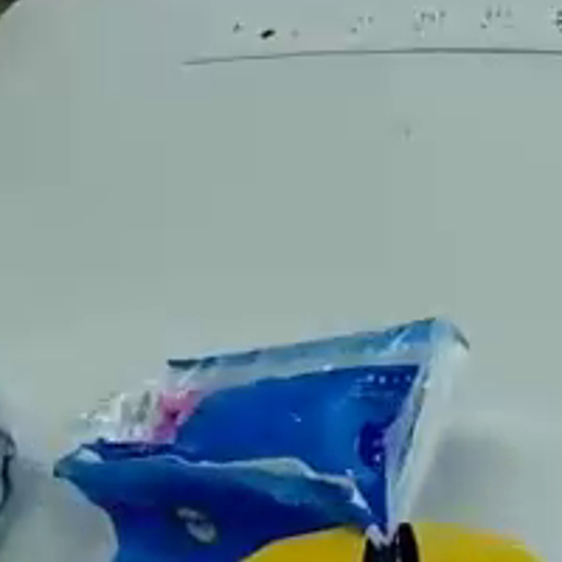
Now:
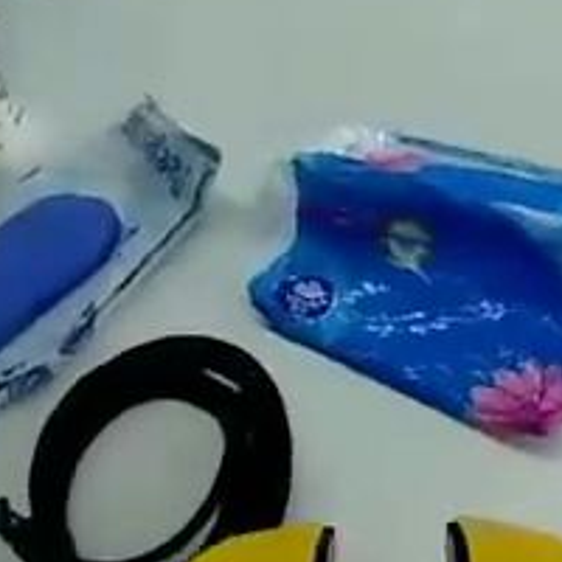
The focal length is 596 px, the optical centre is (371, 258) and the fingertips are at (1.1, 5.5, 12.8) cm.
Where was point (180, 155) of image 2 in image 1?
out of view
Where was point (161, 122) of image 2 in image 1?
out of view
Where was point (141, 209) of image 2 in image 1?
out of view
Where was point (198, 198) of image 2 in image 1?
[6, 482]
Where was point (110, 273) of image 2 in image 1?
out of view
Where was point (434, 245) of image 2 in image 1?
[214, 522]
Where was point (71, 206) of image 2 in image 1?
out of view
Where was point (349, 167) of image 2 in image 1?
[119, 460]
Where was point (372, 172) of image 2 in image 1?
[137, 463]
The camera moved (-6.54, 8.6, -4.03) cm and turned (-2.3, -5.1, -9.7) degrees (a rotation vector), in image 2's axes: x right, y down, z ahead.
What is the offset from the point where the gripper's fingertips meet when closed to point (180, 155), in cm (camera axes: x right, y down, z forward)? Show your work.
Same point in image 1: out of view, so can't triangulate
Depth by eye ~ 26.1 cm
Right of the camera ~ -8.7 cm
Down from the camera ~ -4.8 cm
Offset = (right, down, depth) - fingertips = (-8.7, -4.8, 26.1) - (1.1, 5.5, 12.8) = (-9.8, -10.3, 13.3) cm
If I closed now, would that point be between the fingertips? no
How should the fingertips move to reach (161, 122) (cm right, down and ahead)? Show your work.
Same point in image 1: out of view, so can't triangulate
Depth by eye ~ 28.1 cm
Right of the camera ~ -10.6 cm
Down from the camera ~ -6.9 cm
Offset = (right, down, depth) - fingertips = (-10.6, -6.9, 28.1) - (1.1, 5.5, 12.8) = (-11.7, -12.4, 15.3) cm
If I closed now, would that point be between the fingertips? no
